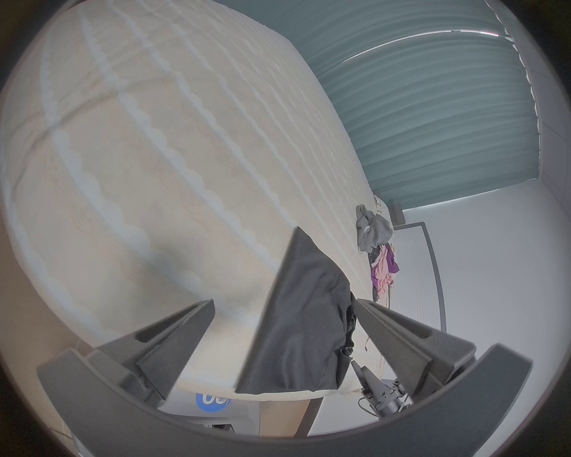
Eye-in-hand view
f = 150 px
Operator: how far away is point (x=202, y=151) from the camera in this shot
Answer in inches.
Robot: 5.8
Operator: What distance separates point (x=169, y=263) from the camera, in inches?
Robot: 4.3
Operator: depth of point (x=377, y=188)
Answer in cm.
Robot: 158.3
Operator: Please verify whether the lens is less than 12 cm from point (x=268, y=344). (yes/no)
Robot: no
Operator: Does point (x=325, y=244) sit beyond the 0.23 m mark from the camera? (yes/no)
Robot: yes
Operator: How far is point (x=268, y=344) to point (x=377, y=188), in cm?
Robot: 189.3
